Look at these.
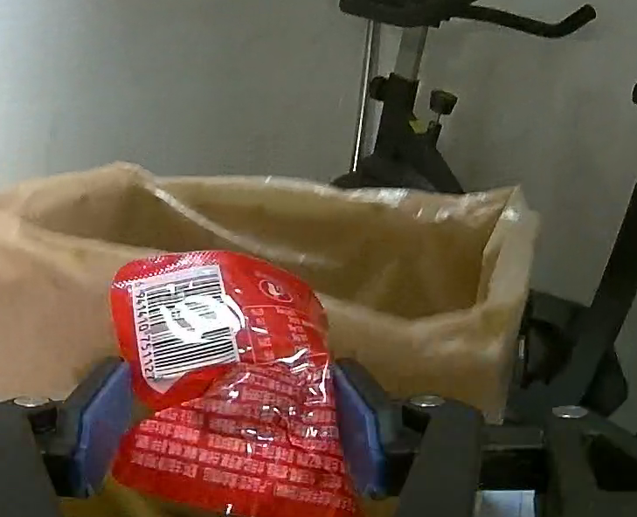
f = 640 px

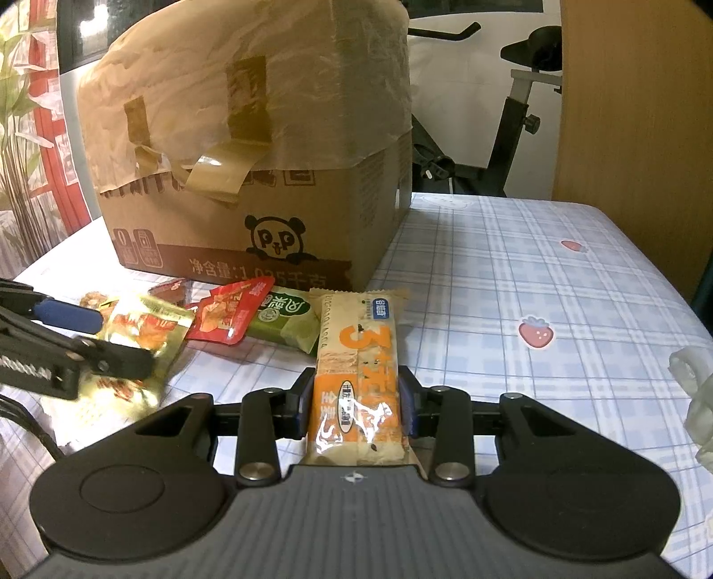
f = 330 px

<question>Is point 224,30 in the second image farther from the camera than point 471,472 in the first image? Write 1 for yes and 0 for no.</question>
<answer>1</answer>
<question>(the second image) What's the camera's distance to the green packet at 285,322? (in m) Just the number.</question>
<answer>0.2</answer>
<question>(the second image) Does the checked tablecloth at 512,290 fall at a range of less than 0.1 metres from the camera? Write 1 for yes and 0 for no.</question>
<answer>0</answer>
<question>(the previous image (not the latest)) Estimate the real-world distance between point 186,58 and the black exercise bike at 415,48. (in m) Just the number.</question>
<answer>0.5</answer>
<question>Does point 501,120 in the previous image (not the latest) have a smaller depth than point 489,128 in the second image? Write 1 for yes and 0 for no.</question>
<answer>0</answer>
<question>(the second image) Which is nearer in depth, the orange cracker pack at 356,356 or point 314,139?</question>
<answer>orange cracker pack at 356,356</answer>
